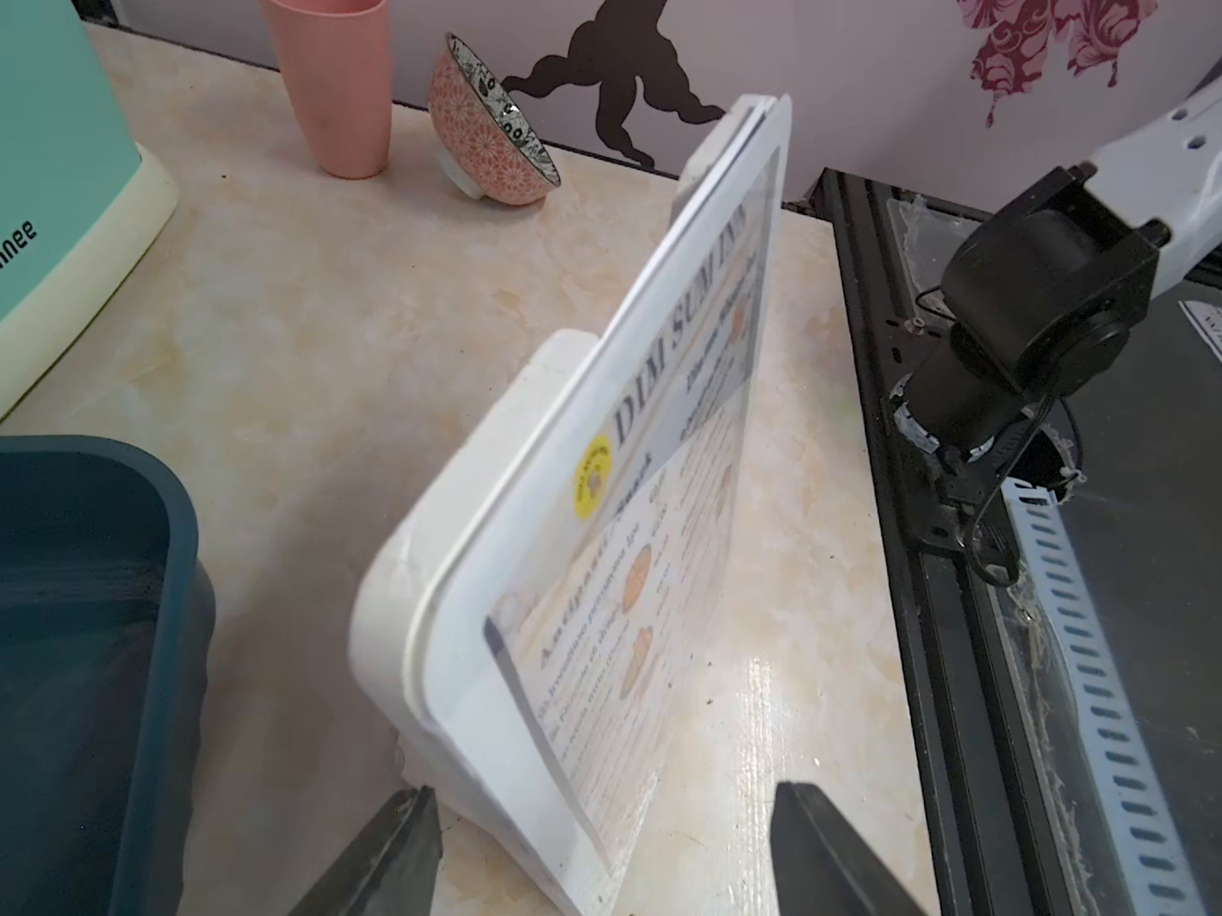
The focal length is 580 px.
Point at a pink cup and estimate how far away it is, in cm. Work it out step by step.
Position in the image: (331, 37)
Endpoints: (286, 89), (391, 89)
Size in the image = 391 − 286 = 105 px
True size ≈ 6.9 cm
Distance from the camera = focal length × true size ÷ size in the image = 580 × 6.9 ÷ 105 = 38.1 cm
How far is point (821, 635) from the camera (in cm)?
31.5
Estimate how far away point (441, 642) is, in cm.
7.0
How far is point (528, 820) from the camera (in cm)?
11.2
